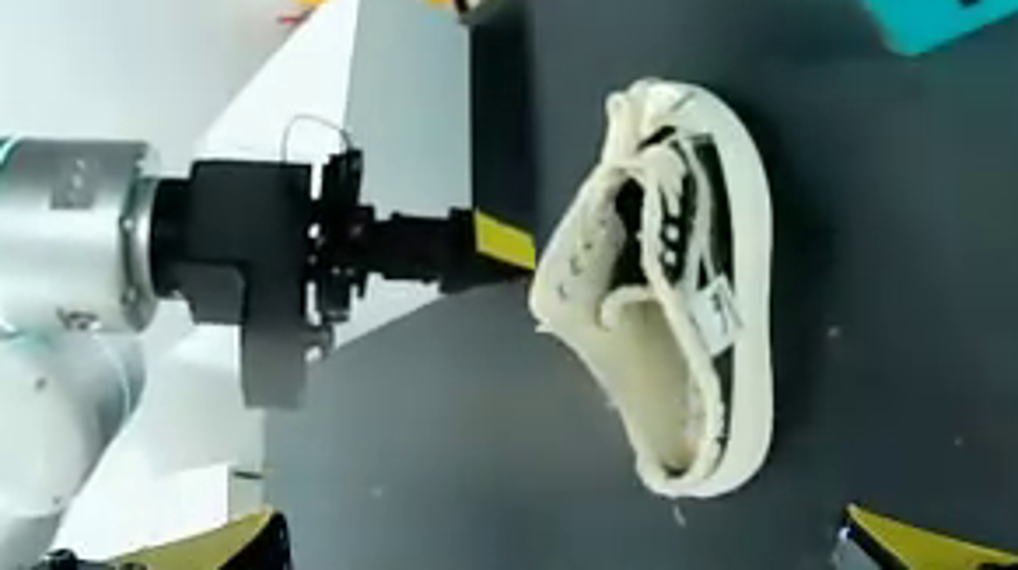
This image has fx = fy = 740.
Could you tell me whether the sneaker at (652, 278) would fit into a gap 5.8 centimetres wide? (Y/N) N.
Along whichever side is longest, how long is the sneaker at (652, 278)? Roughly is fine. 25 centimetres.
What depth does the camera see the sneaker at (652, 278) at? Roughly is fine. 38 centimetres.
